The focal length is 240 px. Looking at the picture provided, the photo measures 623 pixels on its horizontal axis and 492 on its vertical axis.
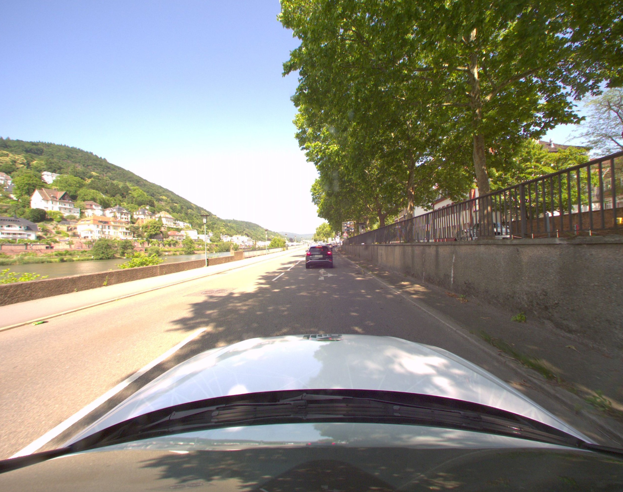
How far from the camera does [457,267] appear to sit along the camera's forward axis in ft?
20.0

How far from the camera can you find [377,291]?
7.46 metres

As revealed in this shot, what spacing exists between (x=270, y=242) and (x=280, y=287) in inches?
1937

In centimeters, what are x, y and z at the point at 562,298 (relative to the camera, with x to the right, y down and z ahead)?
(363, 74, 335)

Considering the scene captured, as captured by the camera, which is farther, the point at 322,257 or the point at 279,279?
the point at 322,257

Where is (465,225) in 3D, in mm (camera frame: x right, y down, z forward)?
(3856, -498, 5860)

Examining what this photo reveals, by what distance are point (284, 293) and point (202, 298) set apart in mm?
2417

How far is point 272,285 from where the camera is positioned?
9333mm

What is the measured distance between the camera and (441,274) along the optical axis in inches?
272

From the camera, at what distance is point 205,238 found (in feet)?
65.5

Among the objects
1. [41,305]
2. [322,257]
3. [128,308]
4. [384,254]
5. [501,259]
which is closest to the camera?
[501,259]

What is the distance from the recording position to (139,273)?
13.0m

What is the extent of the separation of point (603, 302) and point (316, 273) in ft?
33.3

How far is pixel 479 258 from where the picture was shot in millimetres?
5176

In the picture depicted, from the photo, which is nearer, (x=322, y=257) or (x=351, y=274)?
(x=351, y=274)

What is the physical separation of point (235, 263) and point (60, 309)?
16.4 metres

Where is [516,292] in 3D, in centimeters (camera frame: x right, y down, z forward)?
(368, 82, 419)

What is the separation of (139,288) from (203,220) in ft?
36.0

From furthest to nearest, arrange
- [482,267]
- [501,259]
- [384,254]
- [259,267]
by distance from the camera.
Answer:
[259,267], [384,254], [482,267], [501,259]

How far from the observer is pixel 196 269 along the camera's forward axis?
17.8 metres

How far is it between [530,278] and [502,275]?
1.98ft

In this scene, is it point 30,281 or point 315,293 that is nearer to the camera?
point 315,293

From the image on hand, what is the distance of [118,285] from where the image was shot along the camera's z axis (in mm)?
11116
